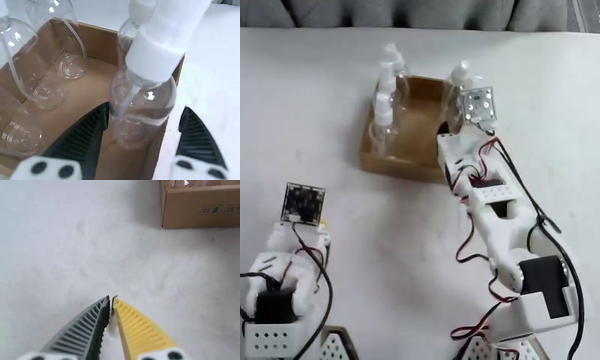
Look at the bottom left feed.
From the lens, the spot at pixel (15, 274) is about 0.21 m away.
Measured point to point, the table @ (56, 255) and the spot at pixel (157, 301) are 0.14 m apart.
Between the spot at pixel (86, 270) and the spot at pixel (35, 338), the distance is 0.09 m.
